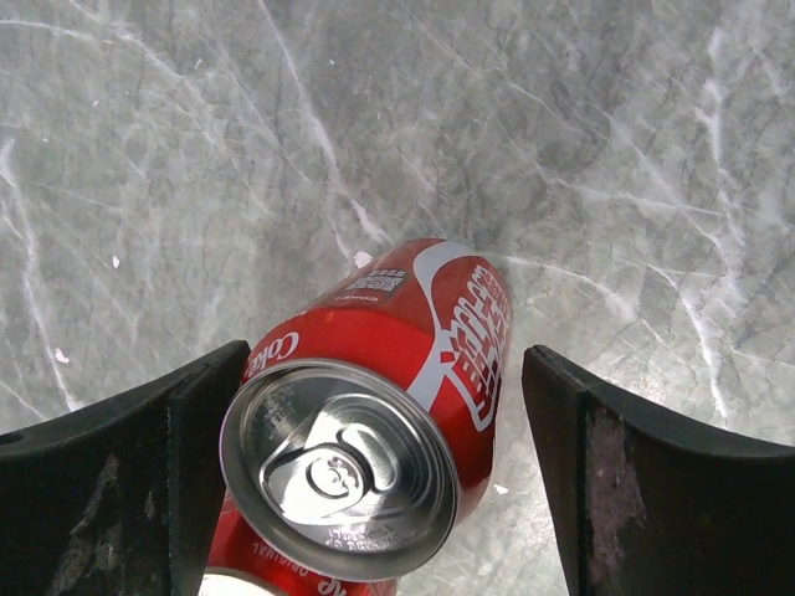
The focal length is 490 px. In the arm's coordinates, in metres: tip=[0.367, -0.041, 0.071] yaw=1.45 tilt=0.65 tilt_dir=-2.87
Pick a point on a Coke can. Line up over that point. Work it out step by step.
Coke can: at (357, 433)
Going straight down, the gripper lands at: (396, 349)
Offset right in the picture ≈ 0.007 m (measured in the arm's xy plane; from this camera angle, the point appears left of the landing spot)
Offset up in the picture ≈ 0.003 m
Picture right, in the arm's axes = (cos(yaw), sin(yaw)) = (cos(1.45), sin(1.45)) = (0.121, 0.993)
Picture up, in the arm's axes = (-sin(yaw), cos(yaw)) = (-0.993, 0.121)
Move = offset right × picture right + offset up × picture up = 0.007 × (0.121, 0.993) + 0.003 × (-0.993, 0.121) = (-0.002, 0.007) m
Target = tip + move = (0.367, -0.041) + (-0.002, 0.007) = (0.365, -0.034) m
Length of the move = √((-0.002)² + 0.007²) = 0.007 m
Lined up before the move (within 0.02 m)? 0.007 < 0.02, so yes
